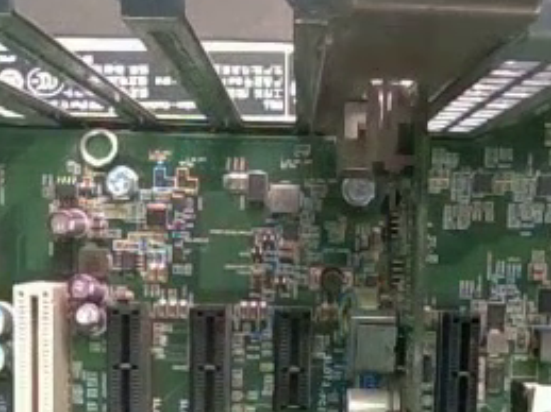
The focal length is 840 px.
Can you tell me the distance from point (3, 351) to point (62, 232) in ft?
0.11

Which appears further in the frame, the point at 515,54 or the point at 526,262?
the point at 526,262

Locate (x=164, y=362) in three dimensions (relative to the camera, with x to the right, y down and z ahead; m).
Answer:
(-0.028, 0.039, 0.208)

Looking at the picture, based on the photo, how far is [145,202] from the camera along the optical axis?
211 millimetres

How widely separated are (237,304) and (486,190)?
2.67 inches

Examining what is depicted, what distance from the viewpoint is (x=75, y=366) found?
0.682 ft

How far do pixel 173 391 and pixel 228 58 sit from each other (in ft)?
0.33

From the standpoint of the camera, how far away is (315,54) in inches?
4.97

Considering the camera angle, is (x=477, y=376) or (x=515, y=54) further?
(x=477, y=376)

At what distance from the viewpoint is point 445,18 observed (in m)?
0.10

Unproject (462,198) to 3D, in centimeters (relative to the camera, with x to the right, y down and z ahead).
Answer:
(4.7, -0.2, 20.8)

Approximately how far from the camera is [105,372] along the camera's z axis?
208 millimetres

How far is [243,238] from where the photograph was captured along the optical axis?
0.21m

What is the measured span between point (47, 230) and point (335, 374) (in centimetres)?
8.0

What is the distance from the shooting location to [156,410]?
0.21 metres

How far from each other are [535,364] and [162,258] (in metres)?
0.10

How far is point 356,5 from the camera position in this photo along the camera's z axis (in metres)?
0.10

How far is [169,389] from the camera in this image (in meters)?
0.21

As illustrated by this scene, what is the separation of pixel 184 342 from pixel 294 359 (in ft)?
0.09

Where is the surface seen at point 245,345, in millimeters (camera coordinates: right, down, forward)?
(-7, 35, 208)
